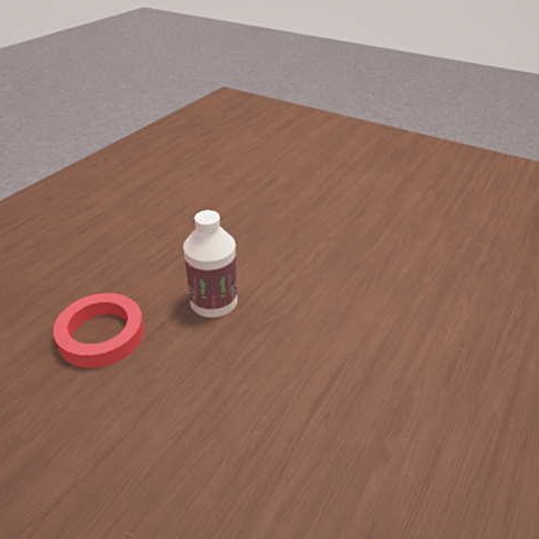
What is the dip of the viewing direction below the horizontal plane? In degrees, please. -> about 40°
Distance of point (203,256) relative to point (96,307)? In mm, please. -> about 175 mm
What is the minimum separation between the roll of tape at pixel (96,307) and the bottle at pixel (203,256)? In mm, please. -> about 70 mm
